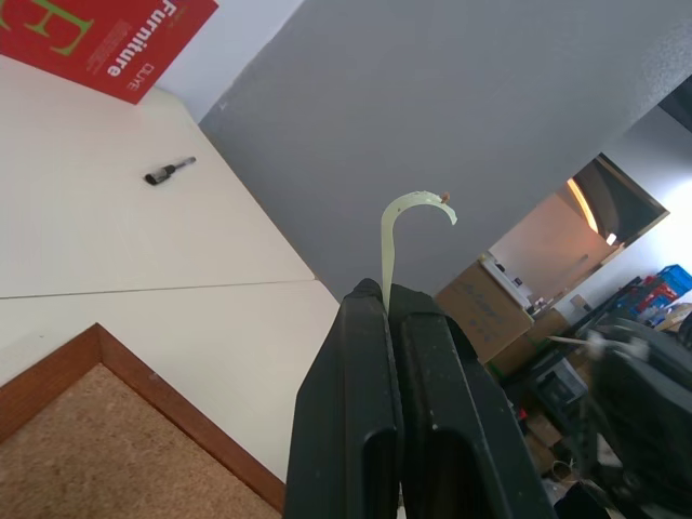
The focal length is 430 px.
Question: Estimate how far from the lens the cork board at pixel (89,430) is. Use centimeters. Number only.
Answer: 19.3

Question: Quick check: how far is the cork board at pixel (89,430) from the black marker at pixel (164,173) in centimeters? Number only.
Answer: 32.5

